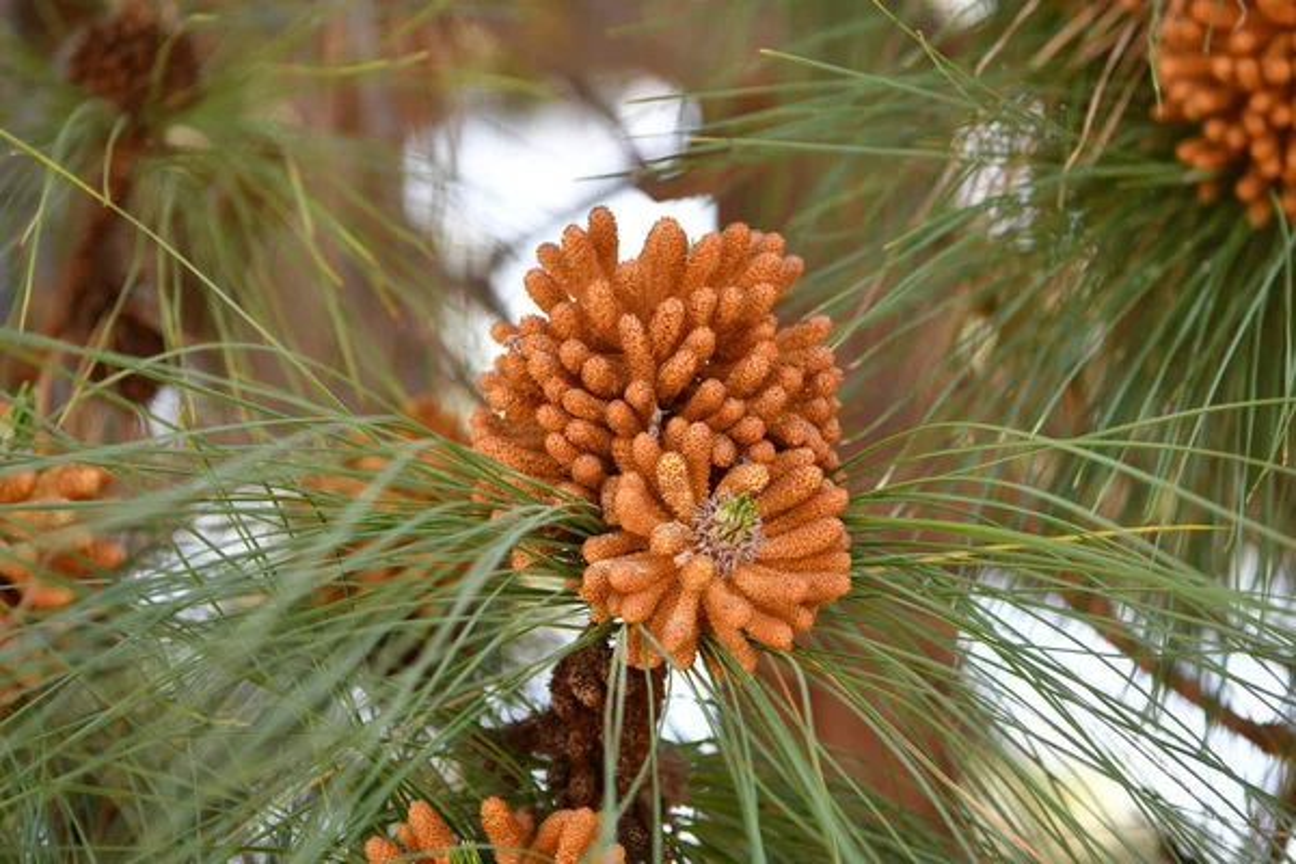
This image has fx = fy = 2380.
Q1. What width must the gripper clear to close on the male pine cone @ 679,428? Tell me briefly.
A1. Best guess: 7 cm.

Q2. In the real world, how long is the male pine cone @ 679,428? Tell me briefly.
A2. Roughly 10 cm at its longest.

